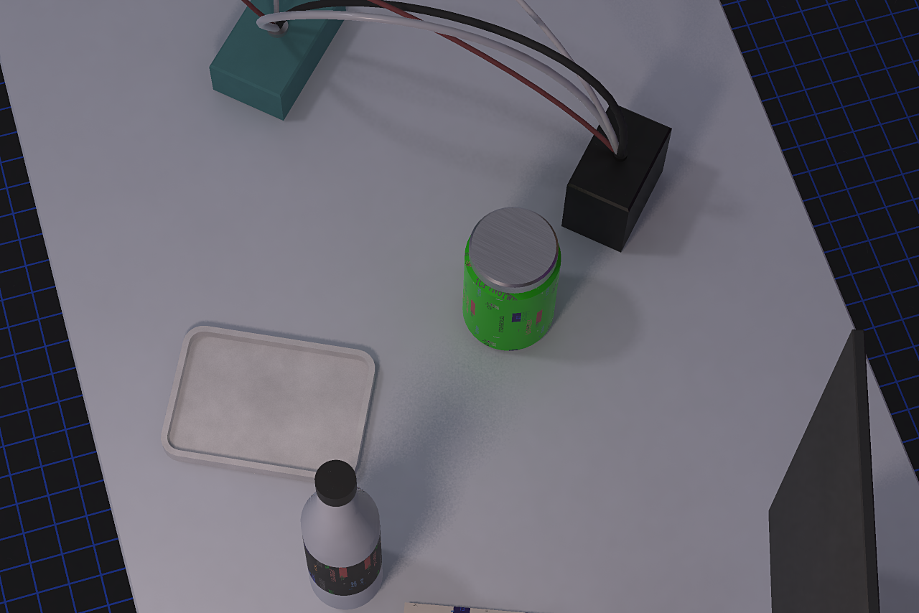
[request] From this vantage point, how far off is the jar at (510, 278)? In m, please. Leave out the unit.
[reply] 1.70
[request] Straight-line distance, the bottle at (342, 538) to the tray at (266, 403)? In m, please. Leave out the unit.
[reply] 0.24
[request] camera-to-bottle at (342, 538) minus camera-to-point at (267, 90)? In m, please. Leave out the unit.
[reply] -0.29
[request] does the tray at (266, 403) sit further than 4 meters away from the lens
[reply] nope
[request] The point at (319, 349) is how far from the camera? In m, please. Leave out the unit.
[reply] 1.80
